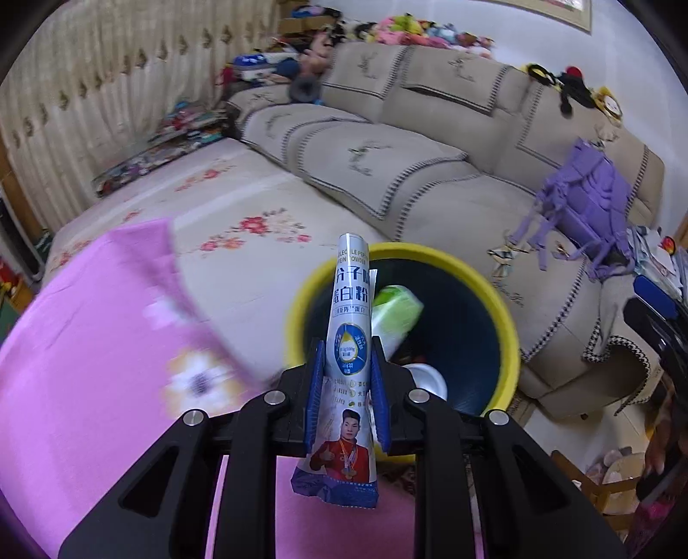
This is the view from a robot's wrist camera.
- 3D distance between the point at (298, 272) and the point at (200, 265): 399 millimeters
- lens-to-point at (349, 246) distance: 144 millimeters
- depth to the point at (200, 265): 916 millimeters
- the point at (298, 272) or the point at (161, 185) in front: The point at (298, 272)
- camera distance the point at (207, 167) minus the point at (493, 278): 839 millimeters
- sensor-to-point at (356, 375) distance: 97 millimeters
